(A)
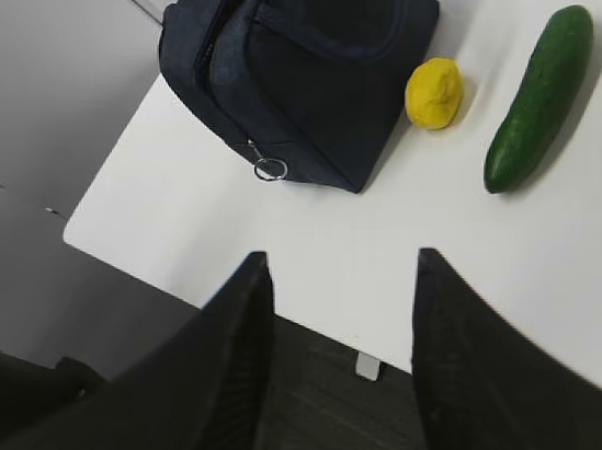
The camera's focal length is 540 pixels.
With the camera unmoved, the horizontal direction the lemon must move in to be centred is left.
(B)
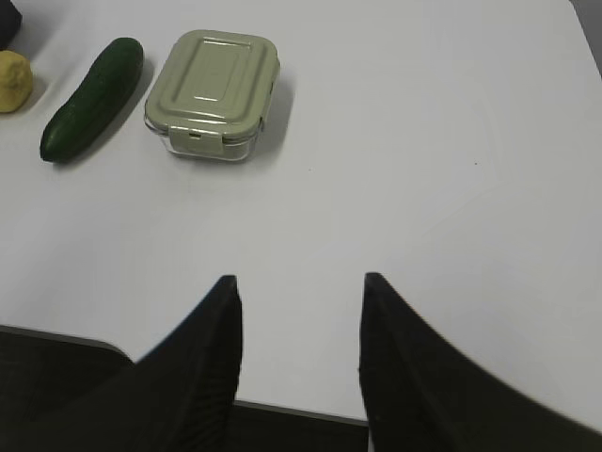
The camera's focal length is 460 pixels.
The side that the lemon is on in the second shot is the left.
